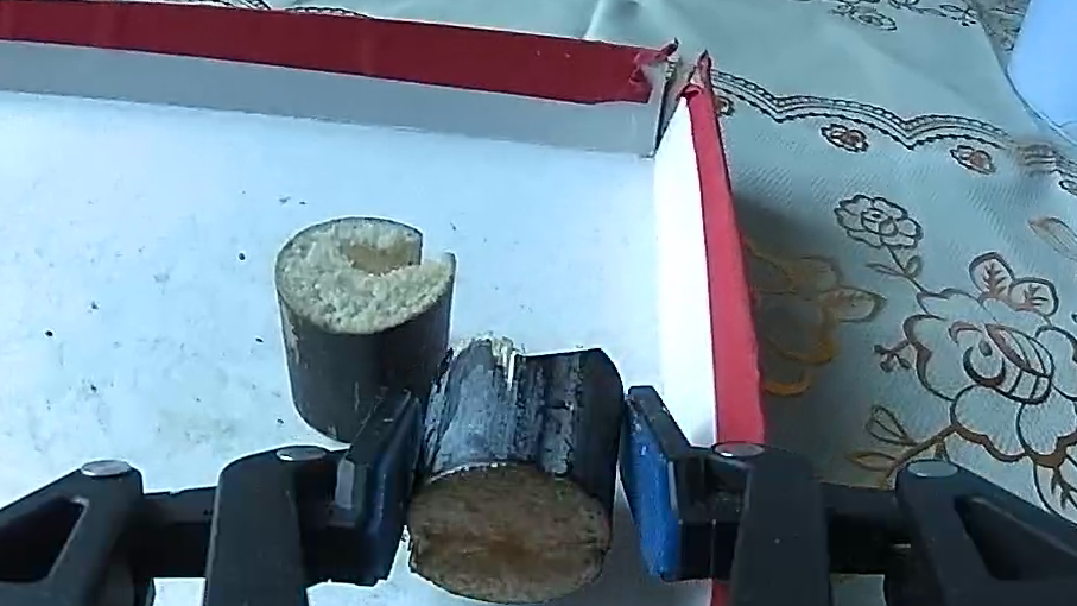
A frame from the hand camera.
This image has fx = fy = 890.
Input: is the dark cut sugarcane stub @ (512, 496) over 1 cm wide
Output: yes
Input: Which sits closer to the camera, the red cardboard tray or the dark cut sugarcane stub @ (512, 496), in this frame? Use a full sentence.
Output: Between the red cardboard tray and the dark cut sugarcane stub @ (512, 496), the lens is nearest to the dark cut sugarcane stub.
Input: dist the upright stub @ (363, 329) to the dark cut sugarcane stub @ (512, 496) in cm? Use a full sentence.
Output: The 3D distance between the upright stub @ (363, 329) and the dark cut sugarcane stub @ (512, 496) comes to 5.6 cm.
